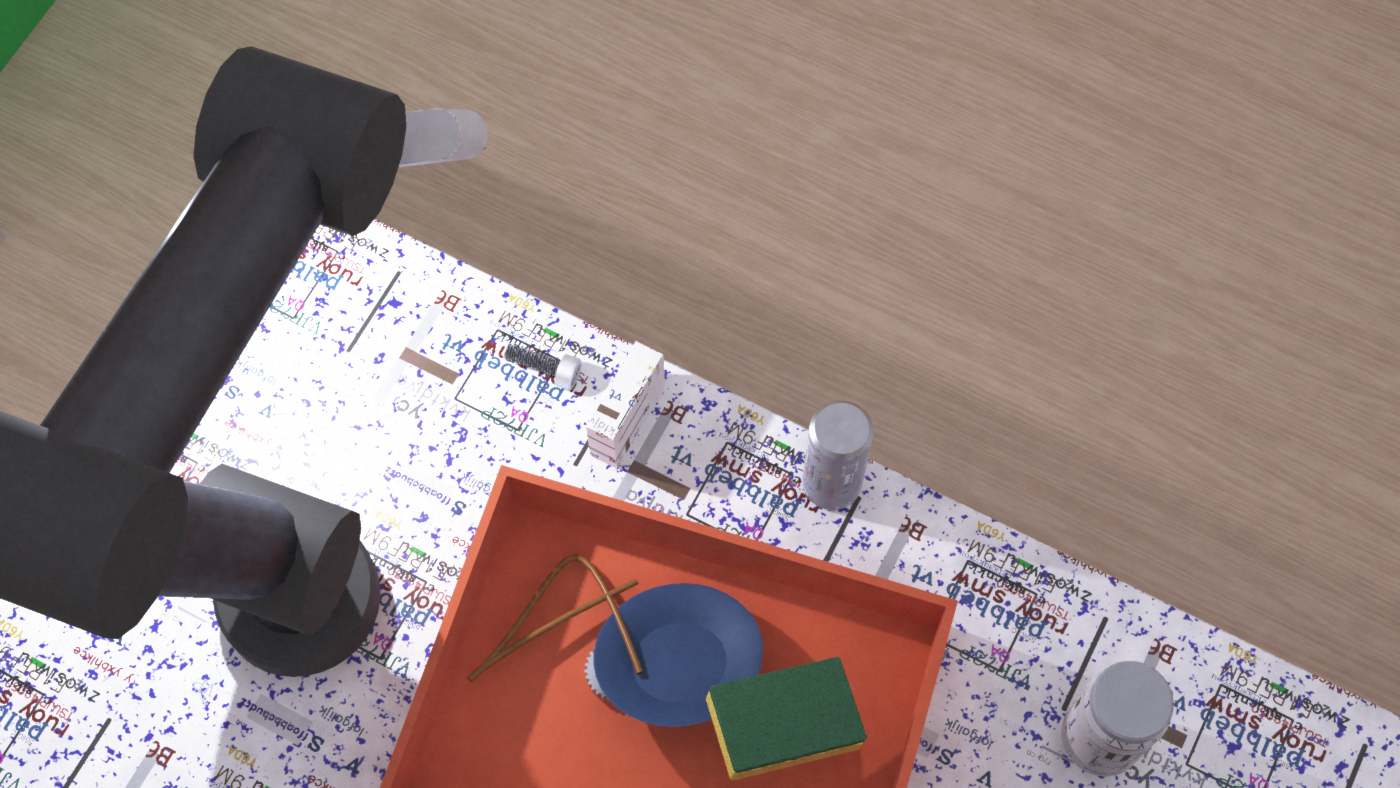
Judge whether the can seen at x=837, y=454 lies more than 0.7 m away from the camera. yes
Is the jar seen at x=1117, y=718 in front of the surface at x=37, y=413, as seen from the camera? yes
Along the viewing direction, how far away is the box seen at x=626, y=405? Round it. 1.7 m
